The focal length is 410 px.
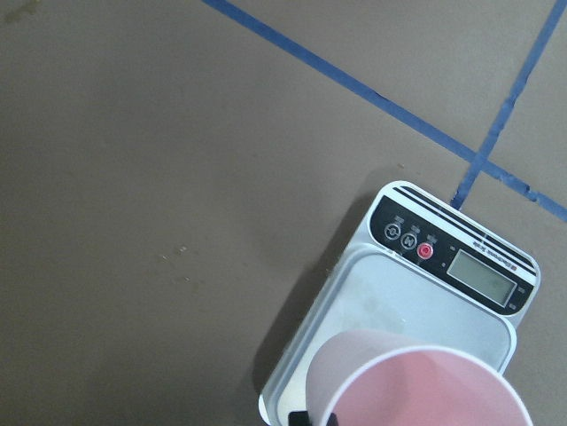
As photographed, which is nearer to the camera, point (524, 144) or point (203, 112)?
point (203, 112)

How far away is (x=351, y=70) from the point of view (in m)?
0.323

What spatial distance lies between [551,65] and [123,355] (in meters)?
0.413

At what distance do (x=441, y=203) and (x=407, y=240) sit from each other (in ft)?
0.127

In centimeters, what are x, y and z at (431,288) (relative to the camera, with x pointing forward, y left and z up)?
(29.6, -10.5, -5.3)

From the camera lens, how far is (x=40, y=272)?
0.301 meters

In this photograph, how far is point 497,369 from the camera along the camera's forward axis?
30.3cm

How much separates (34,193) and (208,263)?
13.6 centimetres

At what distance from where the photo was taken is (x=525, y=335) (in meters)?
0.343

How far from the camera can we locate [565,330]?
0.346 meters

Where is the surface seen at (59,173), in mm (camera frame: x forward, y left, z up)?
(302, 164, 31)

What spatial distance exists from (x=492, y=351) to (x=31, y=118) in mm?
377

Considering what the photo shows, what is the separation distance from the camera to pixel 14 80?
297 millimetres

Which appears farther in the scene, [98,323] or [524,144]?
[524,144]

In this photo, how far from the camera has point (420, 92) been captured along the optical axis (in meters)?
0.329

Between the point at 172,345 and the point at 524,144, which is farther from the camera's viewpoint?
the point at 524,144

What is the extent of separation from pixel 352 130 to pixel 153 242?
17.5 cm

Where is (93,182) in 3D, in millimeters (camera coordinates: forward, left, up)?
(304, 141, 24)

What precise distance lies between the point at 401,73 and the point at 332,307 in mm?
191

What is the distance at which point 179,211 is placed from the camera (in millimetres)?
311

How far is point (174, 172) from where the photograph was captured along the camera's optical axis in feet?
1.017
